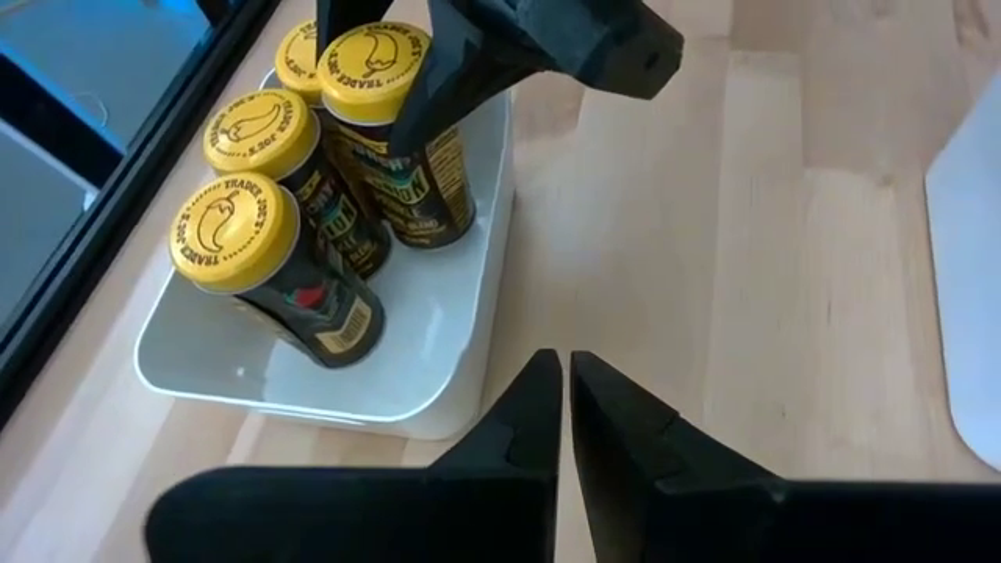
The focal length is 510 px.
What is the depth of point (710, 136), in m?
0.319
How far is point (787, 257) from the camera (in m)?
0.276
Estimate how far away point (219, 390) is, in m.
0.243
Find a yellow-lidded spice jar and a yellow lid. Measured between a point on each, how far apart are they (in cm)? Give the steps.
Yellow-lidded spice jar: at (261, 133), depth ~ 21.1 cm
Yellow lid: at (235, 229), depth ~ 18.8 cm
Offset in the image plane ~ 4.3 cm
Depth offset = 21.1 - 18.8 = 2.3 cm
Total distance = sqrt(offset in the image plane**2 + depth offset**2) = sqrt(4.3**2 + 2.3**2) = 4.9 cm
